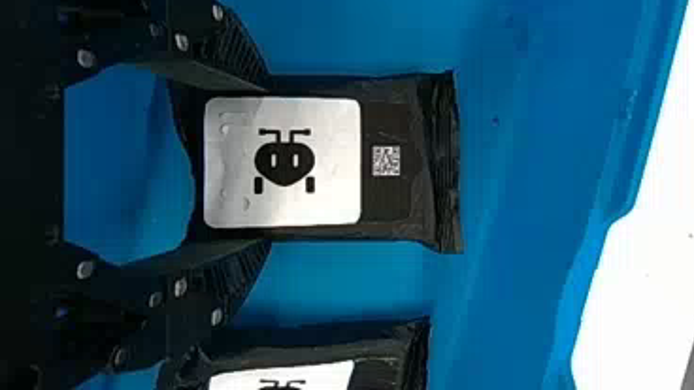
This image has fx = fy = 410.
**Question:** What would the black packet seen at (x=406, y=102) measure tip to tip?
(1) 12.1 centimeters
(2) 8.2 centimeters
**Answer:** (1)

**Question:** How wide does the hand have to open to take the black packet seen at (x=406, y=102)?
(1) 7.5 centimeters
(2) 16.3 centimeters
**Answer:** (1)

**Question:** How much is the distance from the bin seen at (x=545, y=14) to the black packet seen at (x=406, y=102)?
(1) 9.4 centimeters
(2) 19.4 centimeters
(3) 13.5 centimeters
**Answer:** (1)

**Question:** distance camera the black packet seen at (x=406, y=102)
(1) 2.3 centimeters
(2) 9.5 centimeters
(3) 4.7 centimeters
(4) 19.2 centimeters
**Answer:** (4)

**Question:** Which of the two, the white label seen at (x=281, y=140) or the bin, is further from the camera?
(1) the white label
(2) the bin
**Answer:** (2)

